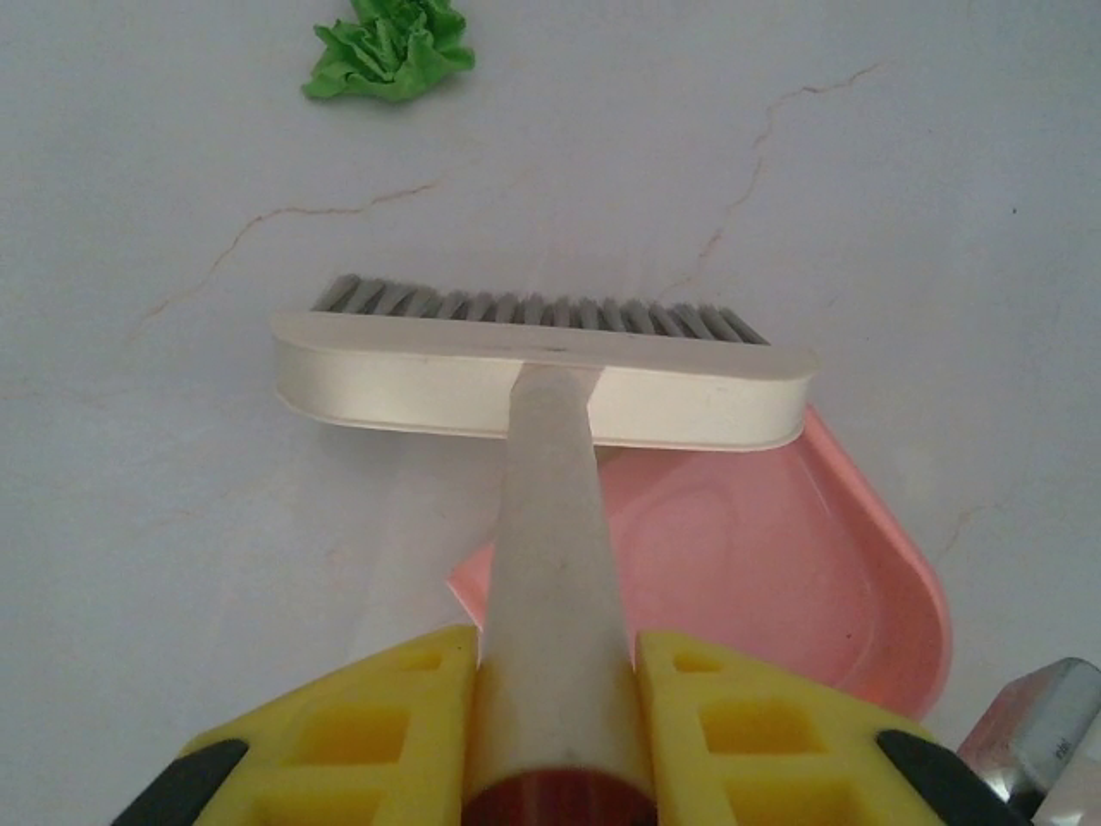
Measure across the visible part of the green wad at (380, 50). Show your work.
Physical size ≈ 5.6 cm
Edges: (325, 50), (472, 50)
Size in pixels = 472 − 325 = 147 px
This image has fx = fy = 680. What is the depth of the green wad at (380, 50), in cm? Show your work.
Depth = focal length × physical size / size in pixels = 680 × 5.6 / 147 = 25.9 cm
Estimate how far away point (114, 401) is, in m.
0.234
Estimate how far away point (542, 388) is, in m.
0.165
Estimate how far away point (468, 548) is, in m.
0.250
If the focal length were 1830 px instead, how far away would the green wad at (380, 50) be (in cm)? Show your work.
Depth = focal length × physical size / size in pixels = 1830 × 5.6 / 147 = 69.7 cm
